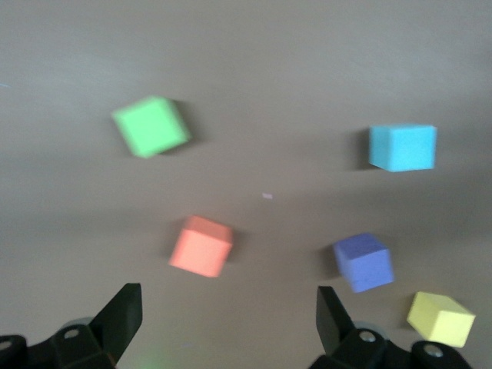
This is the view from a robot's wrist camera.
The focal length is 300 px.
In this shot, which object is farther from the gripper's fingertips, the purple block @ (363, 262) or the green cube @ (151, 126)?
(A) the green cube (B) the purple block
B

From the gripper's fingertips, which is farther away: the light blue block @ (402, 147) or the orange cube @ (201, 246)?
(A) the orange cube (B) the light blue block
B

